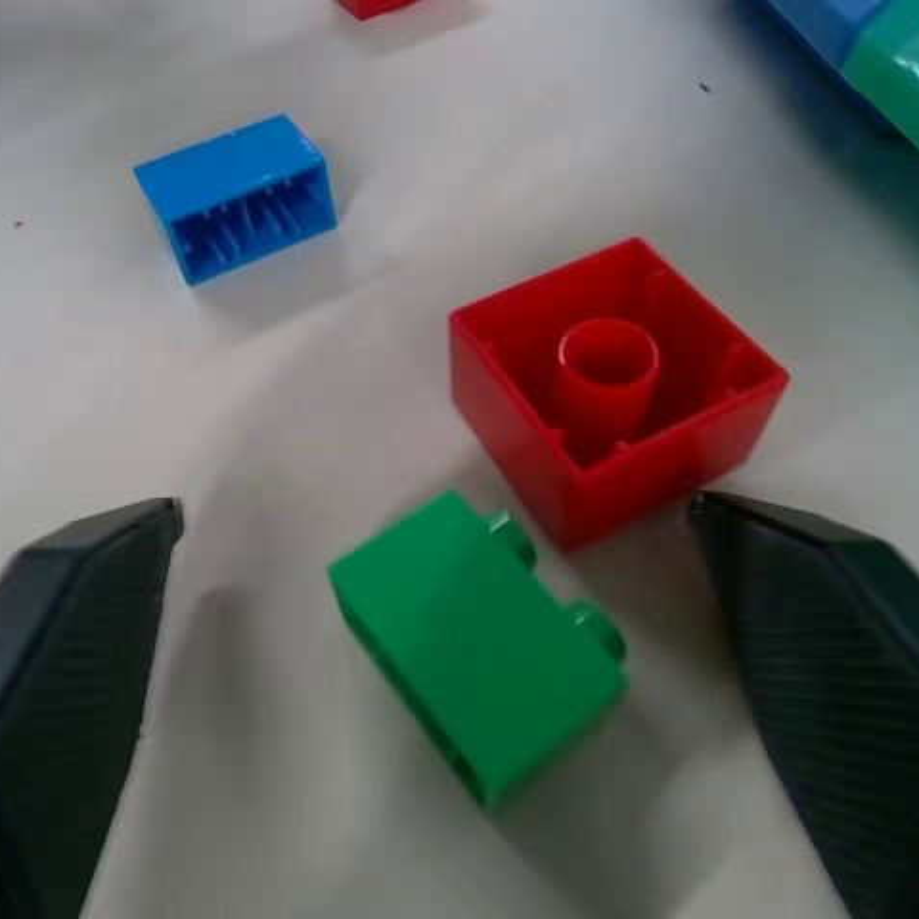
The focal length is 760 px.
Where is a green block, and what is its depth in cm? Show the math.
Position in the image: (477, 642)
Endpoints: (403, 518), (567, 741)
Apparent span = sqrt((567 - 403)^2 + (741 - 518)^2) = 277 px
Physical span: about 3.3 cm
Distance from the camera = focal length * physical span / apparent span = 760 * 3.3 / 277 = 9.1 cm
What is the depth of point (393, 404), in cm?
12.7
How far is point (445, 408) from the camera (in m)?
0.126
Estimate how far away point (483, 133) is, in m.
0.166
